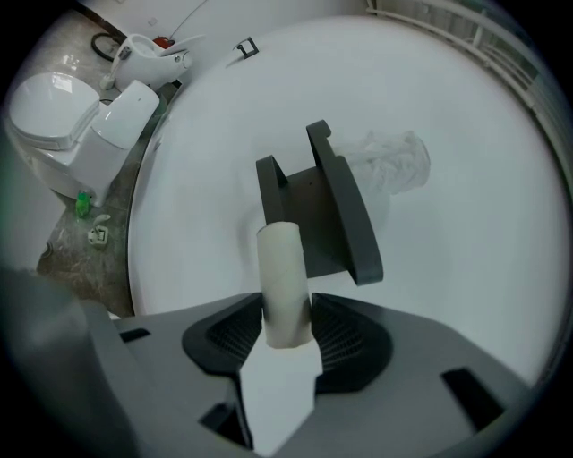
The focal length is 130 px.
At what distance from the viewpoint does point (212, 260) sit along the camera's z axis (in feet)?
0.802

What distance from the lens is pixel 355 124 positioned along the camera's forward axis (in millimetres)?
193

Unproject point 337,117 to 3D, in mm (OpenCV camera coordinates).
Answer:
(95, -204, 207)

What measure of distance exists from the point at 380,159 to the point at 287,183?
0.141m

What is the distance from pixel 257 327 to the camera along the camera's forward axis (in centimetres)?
8.4

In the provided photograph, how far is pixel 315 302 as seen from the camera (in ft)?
0.276

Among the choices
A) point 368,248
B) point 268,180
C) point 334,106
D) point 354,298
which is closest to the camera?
point 368,248

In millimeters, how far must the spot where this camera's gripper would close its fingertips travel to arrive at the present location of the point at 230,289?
163

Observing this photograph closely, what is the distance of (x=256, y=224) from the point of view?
223mm

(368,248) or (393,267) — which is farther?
(393,267)

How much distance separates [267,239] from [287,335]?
73mm

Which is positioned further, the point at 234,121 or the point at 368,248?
the point at 234,121

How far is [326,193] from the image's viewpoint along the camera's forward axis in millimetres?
191

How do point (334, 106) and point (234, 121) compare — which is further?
point (234, 121)

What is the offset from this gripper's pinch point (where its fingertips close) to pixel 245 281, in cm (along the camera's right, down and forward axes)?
(-6.3, 4.2, 10.8)

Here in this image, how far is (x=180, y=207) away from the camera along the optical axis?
0.313 meters

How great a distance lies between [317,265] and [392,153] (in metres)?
0.155

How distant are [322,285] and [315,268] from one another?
0.086 feet

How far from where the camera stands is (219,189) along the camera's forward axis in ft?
0.880

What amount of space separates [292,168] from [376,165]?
0.469 feet

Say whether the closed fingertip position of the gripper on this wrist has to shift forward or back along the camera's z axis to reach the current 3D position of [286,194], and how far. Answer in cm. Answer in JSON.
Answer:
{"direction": "forward", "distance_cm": 10.5}

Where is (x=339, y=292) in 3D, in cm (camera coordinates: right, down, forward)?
(7.1, 9.0, 16.5)

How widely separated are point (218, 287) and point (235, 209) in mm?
155

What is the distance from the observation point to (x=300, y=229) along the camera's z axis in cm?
19.4

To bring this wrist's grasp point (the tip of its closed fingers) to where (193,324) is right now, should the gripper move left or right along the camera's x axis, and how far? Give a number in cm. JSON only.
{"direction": "left", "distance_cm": 3.1}

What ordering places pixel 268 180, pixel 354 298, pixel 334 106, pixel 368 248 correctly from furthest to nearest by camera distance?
pixel 334 106
pixel 354 298
pixel 268 180
pixel 368 248

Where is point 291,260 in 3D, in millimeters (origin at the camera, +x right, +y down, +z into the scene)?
(3, 27, 100)
